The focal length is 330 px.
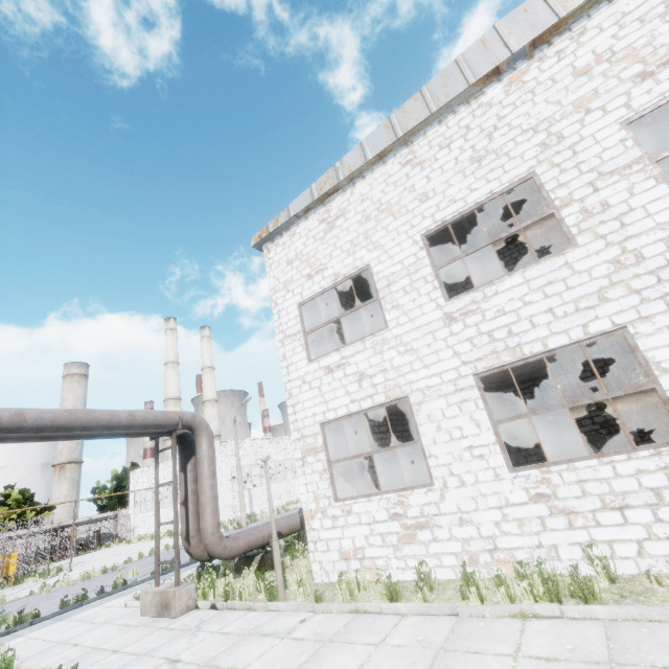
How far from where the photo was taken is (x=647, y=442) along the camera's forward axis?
12.4 meters

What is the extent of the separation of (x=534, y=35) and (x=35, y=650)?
772 inches

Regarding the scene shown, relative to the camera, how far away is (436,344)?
822 centimetres

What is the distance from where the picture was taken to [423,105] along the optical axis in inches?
374

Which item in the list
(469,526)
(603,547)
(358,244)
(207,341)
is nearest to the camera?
(603,547)

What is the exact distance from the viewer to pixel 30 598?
53.0ft

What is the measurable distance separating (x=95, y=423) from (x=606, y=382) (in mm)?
17815

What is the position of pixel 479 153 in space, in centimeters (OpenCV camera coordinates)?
(371, -465, 857)

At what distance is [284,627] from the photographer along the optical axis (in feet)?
21.0

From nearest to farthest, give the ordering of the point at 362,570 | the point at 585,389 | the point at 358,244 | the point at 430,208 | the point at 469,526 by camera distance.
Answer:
the point at 469,526 < the point at 362,570 < the point at 430,208 < the point at 358,244 < the point at 585,389

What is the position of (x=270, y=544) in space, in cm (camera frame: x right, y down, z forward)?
(-220, 717, 1145)

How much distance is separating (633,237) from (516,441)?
1091 centimetres

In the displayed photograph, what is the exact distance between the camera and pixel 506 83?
28.0 feet

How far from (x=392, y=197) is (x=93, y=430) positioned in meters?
10.4

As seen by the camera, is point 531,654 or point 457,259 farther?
point 457,259

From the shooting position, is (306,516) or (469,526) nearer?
(469,526)

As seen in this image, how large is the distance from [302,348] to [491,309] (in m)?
5.62

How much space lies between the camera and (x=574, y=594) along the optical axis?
513 cm

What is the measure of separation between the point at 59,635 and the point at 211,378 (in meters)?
53.4

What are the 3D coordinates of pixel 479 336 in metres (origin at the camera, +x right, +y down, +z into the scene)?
(3.33, 0.04, 7.68)

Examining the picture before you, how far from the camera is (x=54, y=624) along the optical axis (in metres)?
10.5

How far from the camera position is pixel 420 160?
9.54 metres

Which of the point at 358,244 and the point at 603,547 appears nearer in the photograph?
the point at 603,547
